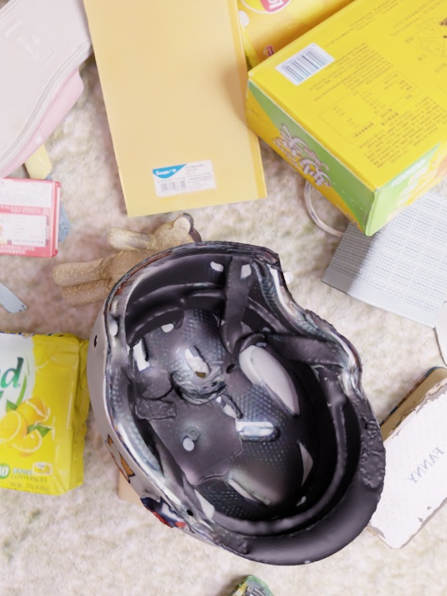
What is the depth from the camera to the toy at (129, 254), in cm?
74.3
